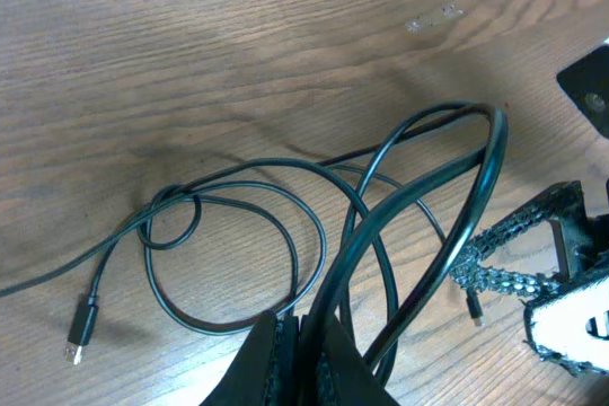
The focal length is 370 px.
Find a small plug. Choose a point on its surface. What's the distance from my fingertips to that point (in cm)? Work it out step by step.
Where the fingertips would meet: at (296, 333), depth: about 9.5 cm
Small plug: at (87, 309), depth: about 25.9 cm
Forward = object depth - fingertip depth = 25.9 - 9.5 = 16.4 cm
Right of the fingertips: about -15.1 cm
Down from the fingertips: about 4.2 cm
Straight-line distance = sqrt(forward^2 + right^2 + down^2) = sqrt(16.4^2 + (-15.1)^2 + 4.2^2) = 22.7 cm
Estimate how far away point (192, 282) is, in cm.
28.5
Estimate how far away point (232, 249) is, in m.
0.298
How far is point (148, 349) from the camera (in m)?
0.267
